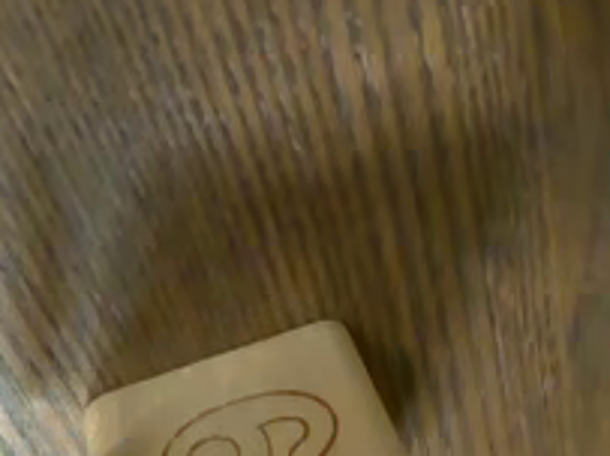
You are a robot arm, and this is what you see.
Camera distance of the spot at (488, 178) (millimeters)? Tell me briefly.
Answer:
Looks like 103 mm.
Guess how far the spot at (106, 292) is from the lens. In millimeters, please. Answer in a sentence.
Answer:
It's roughly 97 mm from the lens.
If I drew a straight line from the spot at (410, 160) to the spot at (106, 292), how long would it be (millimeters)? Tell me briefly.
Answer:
Looks like 33 mm.
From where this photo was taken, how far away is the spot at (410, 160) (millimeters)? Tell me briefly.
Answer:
About 98 mm from the camera.
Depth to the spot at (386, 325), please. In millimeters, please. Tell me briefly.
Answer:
About 111 mm from the camera.
